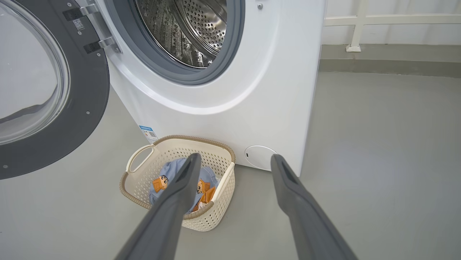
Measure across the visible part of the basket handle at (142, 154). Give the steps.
Physical size ≈ 10.5 cm
Edges: (126, 171), (153, 144)
Size in pixels = √((153 − 126)² + (171 − 144)²) = 38 px
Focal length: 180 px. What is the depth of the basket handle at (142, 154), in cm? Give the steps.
Depth = focal length × physical size ÷ size in pixels = 180 × 10.5 ÷ 38 = 49.7 cm
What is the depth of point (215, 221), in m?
0.420
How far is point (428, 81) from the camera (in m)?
0.762
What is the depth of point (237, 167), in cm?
58.1
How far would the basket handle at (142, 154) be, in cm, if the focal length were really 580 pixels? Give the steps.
Depth = focal length × physical size ÷ size in pixels = 580 × 10.5 ÷ 38 = 160.3 cm
